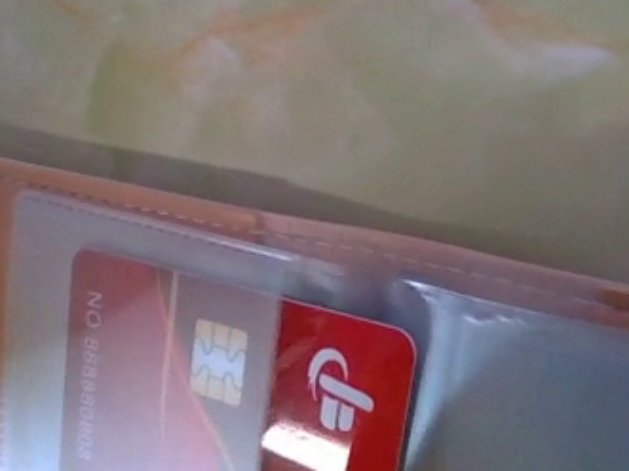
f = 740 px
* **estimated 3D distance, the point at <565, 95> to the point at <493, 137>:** 0.010 m.
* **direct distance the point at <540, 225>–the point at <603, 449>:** 0.027 m.
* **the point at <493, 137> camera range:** 0.091 m.
